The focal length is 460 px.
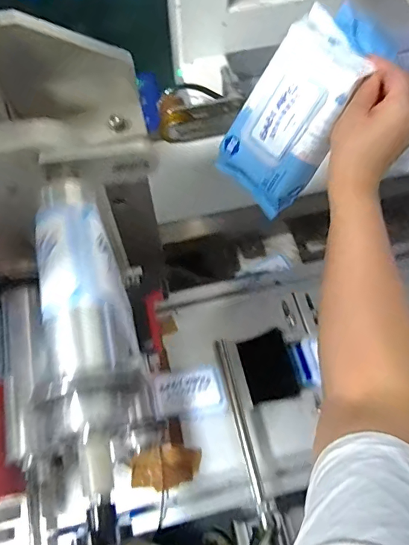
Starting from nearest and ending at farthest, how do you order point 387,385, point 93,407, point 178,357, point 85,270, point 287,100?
point 93,407 → point 85,270 → point 387,385 → point 287,100 → point 178,357

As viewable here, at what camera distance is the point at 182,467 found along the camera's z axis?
507 mm

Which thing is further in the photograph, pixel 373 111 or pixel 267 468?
pixel 267 468

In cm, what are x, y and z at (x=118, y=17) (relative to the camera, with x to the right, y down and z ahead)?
(-47.8, -141.8, 250.0)

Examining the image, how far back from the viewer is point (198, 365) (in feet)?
1.830

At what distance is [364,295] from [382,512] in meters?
0.170

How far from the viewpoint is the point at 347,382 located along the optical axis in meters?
0.370

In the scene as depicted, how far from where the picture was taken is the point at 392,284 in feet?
1.216

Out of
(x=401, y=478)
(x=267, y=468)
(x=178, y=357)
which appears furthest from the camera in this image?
(x=178, y=357)

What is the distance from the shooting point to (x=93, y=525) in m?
0.360

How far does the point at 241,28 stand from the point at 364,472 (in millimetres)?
863

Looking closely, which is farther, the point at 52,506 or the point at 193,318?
the point at 193,318

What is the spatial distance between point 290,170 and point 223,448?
1.041 ft

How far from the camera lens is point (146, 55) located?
2.646 meters

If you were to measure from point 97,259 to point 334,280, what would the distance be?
0.250 m

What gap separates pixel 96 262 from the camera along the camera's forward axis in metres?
0.204

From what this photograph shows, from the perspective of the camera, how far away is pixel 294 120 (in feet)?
1.470

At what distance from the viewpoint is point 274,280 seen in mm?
609

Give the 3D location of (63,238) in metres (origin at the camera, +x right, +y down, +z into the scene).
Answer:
(-0.061, -0.015, 0.199)

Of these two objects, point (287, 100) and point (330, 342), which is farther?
point (287, 100)

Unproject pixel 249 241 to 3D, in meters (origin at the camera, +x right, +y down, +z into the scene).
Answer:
(0.072, -0.049, 0.724)

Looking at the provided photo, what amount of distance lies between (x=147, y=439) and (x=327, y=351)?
16.4 cm

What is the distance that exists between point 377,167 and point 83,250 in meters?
0.299
